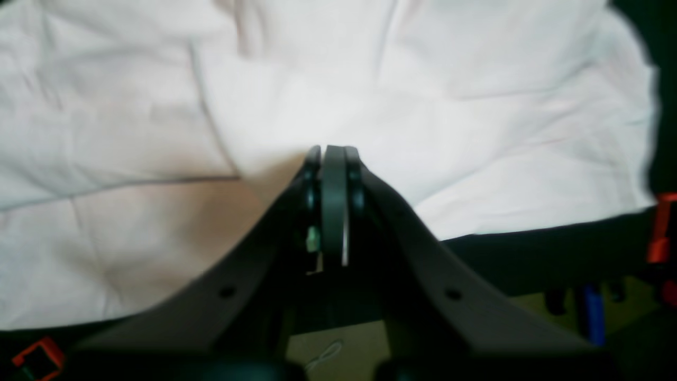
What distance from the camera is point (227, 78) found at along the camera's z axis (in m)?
0.169

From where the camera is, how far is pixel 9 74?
161 millimetres

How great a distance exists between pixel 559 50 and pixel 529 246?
0.438 feet

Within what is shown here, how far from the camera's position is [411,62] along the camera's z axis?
0.176m

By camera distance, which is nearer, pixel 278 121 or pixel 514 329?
pixel 514 329

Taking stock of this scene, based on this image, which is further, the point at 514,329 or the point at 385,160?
the point at 385,160

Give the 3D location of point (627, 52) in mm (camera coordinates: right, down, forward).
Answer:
(191, -91, 188)

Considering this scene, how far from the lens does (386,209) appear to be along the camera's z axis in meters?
0.081

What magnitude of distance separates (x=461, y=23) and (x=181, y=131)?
17.9 centimetres

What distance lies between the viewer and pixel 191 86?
0.171 meters

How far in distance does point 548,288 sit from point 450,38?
0.197 metres

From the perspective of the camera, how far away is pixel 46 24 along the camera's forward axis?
158 millimetres

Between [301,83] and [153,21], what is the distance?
87 mm

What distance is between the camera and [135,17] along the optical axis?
158 millimetres

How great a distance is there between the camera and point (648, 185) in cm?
21.0

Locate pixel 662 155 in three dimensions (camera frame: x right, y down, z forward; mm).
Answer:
(235, -26, 206)

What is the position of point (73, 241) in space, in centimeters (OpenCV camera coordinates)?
(-16.9, 3.2, 18.2)

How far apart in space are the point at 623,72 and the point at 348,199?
0.746 feet

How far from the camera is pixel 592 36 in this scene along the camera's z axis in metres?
0.182

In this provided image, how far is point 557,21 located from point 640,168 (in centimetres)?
12.2
